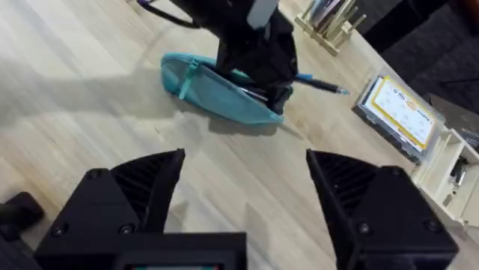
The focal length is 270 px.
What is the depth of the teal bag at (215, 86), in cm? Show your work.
True span ~ 20.3 cm
Edge pixels: (161, 63), (271, 110)
Span in the image = sqrt((271 - 161)**2 + (110 - 63)**2) = 120 px
Distance = focal length * true span / span in the image = 270 * 20.3 / 120 = 45.7 cm
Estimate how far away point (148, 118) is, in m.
0.477
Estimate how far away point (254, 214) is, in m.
0.485
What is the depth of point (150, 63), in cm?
50.4
